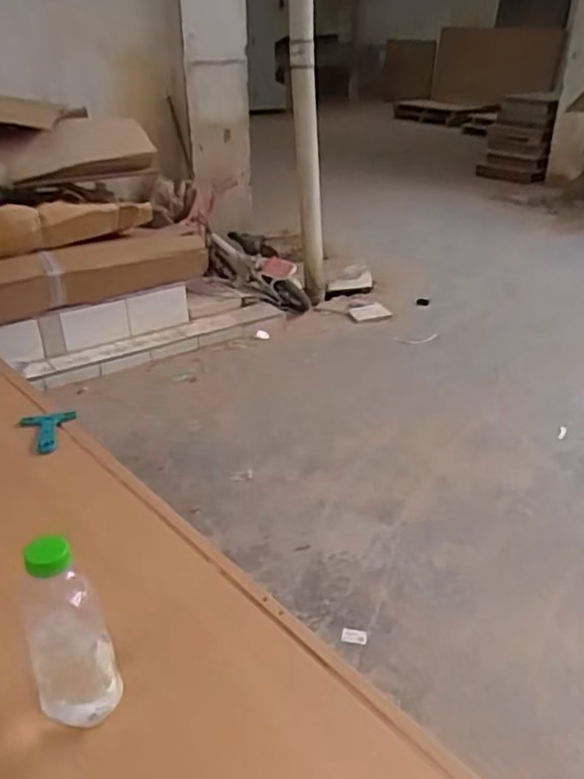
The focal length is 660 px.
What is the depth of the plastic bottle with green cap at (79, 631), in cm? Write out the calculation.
Edge pixels: (41, 534), (89, 727)
True size ≈ 19.9 cm
Size in pixels = √((89 - 41)² + (727 - 534)²) = 199 px
Distance from the camera = focal length · true size / size in pixels = 660 · 19.9 / 199 = 66.0 cm
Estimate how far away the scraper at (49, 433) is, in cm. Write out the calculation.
Edge pixels: (19, 420), (75, 419)
True size ≈ 10.1 cm
Size in pixels = √((75 - 19)² + (420 - 419)²) = 56 px
Distance from the camera = focal length · true size / size in pixels = 660 · 10.1 / 56 = 119.0 cm
